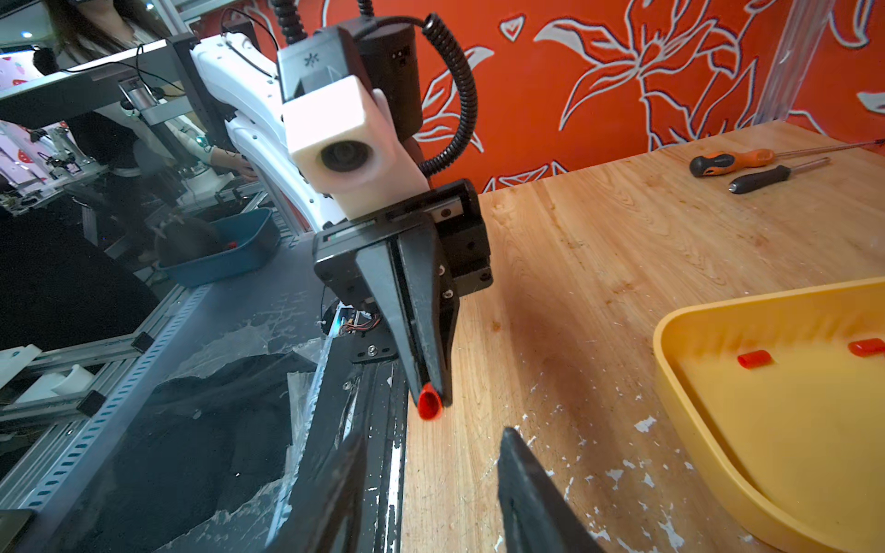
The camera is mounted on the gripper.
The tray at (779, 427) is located thirty-four centimetres from the end effector's fingertips.
